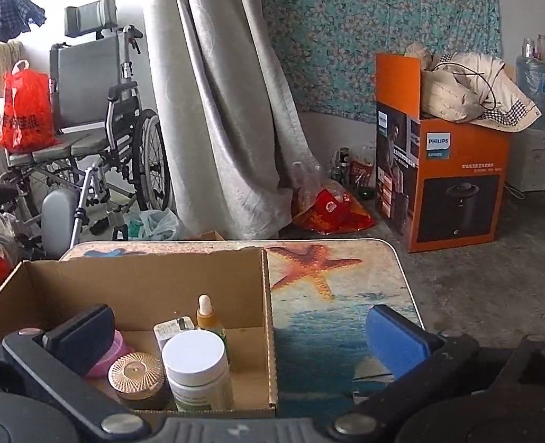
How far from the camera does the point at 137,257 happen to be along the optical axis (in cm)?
43.8

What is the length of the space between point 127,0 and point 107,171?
3.307 feet

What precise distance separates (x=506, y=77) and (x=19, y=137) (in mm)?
1858

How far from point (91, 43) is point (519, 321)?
6.880ft

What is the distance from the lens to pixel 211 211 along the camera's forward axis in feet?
4.945

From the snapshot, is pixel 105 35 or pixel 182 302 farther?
pixel 105 35

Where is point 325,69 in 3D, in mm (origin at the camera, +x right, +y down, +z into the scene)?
(279, -768, 1899)

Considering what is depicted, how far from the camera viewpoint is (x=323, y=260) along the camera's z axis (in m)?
0.619

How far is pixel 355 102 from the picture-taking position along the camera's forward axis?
6.461 ft

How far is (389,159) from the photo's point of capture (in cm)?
161.0

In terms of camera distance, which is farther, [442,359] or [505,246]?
[505,246]

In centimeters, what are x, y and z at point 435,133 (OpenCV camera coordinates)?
(57.7, -30.5, 128.8)

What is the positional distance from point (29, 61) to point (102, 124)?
728 millimetres

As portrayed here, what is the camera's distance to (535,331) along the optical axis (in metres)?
1.022

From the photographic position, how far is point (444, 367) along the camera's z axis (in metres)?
0.076

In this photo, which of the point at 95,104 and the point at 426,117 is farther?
the point at 95,104

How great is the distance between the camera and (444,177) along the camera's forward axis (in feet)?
4.477

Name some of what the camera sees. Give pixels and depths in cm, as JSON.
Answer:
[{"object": "gold-lidded jar", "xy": [135, 377], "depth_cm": 35.5}, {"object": "open cardboard box", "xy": [148, 279], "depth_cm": 44.6}, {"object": "green dropper bottle", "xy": [208, 316], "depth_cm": 38.8}, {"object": "white bottle", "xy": [199, 371], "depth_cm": 28.7}]
